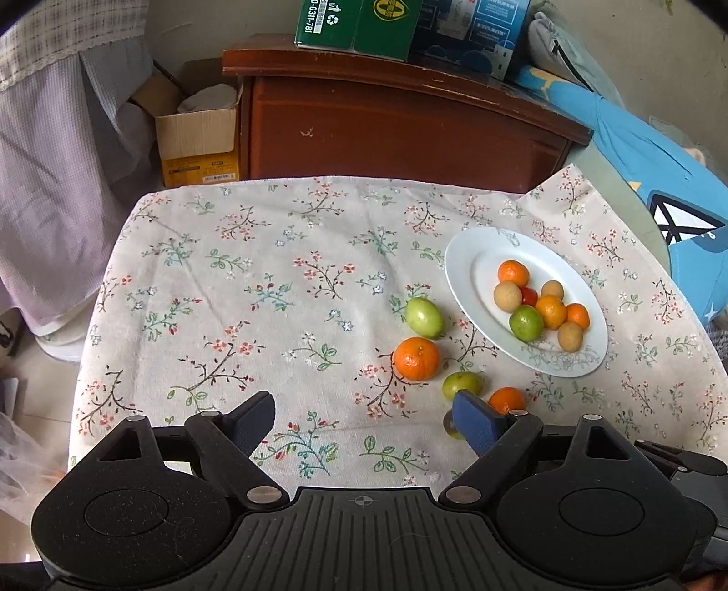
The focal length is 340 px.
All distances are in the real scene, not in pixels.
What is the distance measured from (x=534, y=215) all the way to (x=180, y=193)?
482mm

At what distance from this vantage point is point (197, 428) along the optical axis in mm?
85

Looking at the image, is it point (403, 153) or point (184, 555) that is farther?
point (403, 153)

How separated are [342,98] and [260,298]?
0.229 metres

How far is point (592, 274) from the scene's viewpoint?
15.31 inches

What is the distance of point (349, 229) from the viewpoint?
34.4cm

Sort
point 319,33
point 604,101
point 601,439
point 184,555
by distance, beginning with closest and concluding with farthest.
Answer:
point 184,555 → point 601,439 → point 319,33 → point 604,101

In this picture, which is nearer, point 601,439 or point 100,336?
point 601,439

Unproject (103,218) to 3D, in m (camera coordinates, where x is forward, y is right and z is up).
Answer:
(0.368, -0.376, 0.137)

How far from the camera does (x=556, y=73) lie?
0.420 meters

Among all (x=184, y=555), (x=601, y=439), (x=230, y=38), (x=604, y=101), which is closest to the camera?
(x=184, y=555)

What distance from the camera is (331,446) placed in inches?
7.91

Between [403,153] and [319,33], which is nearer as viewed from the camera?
[319,33]

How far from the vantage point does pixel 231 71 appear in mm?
252

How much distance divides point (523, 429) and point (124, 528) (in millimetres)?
102

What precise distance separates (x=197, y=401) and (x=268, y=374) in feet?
0.175

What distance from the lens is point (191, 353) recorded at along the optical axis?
0.729ft

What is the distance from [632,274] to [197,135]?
0.630 metres

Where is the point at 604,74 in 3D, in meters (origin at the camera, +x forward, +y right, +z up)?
(0.369, 0.423, 0.423)

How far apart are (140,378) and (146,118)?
1.317 ft

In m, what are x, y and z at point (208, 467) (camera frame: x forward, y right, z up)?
(0.071, -0.039, -0.038)

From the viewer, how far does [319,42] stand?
0.252 m

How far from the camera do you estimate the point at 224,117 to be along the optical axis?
399 millimetres
